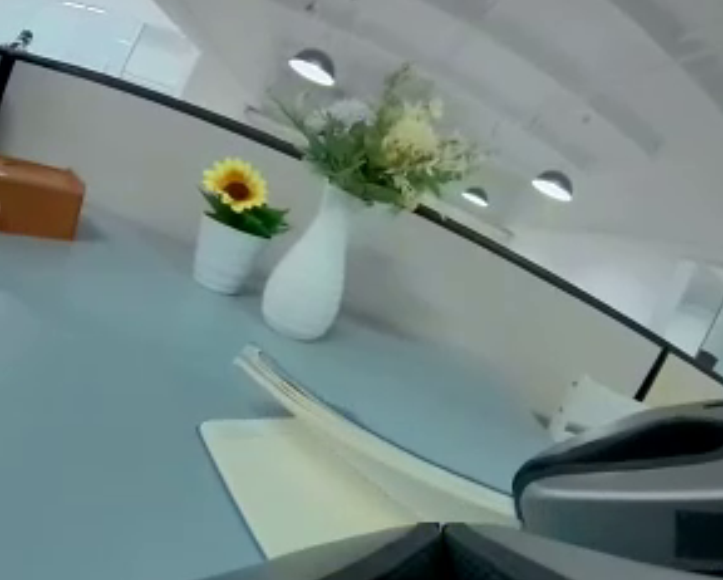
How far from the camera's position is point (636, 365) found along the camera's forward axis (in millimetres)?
875

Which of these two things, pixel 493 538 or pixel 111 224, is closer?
pixel 493 538

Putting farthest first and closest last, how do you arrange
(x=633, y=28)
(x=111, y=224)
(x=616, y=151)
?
(x=616, y=151)
(x=633, y=28)
(x=111, y=224)

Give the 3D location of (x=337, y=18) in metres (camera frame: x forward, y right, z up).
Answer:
(4.271, -0.389, 3.307)

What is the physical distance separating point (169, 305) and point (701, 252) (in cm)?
454.0

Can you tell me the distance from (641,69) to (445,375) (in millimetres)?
4218

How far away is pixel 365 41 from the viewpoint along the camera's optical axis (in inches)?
177.77

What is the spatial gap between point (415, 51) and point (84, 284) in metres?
4.970

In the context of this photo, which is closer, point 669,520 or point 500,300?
point 669,520

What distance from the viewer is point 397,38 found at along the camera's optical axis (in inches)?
168.68

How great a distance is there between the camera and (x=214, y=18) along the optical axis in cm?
420.0

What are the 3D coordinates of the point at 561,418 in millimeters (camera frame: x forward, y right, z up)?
(695, 416, -267)

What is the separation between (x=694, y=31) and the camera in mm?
2223

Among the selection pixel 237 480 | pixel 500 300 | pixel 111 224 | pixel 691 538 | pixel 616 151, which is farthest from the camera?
pixel 616 151

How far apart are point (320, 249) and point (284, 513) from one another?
343 mm

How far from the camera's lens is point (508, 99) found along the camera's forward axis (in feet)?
14.316

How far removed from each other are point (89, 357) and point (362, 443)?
0.764 feet

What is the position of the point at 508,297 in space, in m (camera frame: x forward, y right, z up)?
(0.815, 0.330, -0.012)

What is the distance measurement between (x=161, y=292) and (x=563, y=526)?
496 millimetres

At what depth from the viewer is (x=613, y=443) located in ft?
0.407

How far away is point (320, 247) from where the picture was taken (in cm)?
49.3

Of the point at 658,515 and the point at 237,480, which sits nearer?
the point at 658,515

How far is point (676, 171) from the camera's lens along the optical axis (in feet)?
11.553
